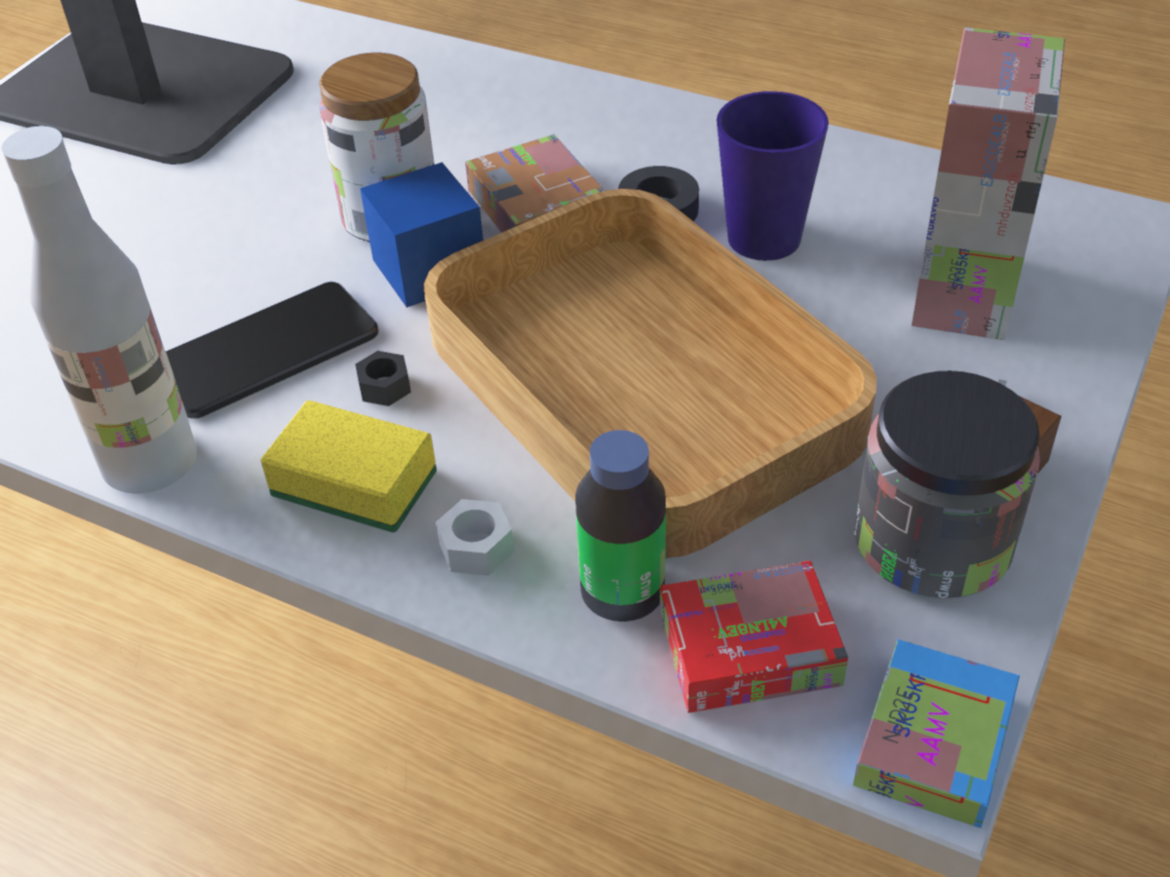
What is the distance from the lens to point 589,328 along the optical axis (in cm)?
93.9

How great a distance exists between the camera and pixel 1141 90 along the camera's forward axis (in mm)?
2383

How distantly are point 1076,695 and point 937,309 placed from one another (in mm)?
778

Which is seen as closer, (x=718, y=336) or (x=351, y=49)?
(x=718, y=336)

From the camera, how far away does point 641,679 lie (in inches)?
29.17

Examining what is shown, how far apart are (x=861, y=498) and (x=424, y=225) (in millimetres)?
350

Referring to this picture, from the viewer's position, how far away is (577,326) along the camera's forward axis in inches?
37.05

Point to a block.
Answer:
(418, 226)

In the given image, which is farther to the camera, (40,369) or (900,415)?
(40,369)

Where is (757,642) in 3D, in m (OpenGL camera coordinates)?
(0.089, -0.106, -0.722)

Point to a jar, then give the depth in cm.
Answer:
(371, 127), 94.3 cm

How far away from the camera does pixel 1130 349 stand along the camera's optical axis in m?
0.910

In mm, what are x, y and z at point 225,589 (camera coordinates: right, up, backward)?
(-433, -182, -1679)

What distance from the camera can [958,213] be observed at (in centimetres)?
86.2

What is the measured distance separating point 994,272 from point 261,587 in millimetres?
494

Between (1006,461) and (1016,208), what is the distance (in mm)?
211

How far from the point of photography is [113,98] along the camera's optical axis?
115.6 centimetres

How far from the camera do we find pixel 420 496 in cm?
84.0

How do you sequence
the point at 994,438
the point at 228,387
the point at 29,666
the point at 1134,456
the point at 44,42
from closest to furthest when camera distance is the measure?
the point at 994,438
the point at 228,387
the point at 29,666
the point at 1134,456
the point at 44,42
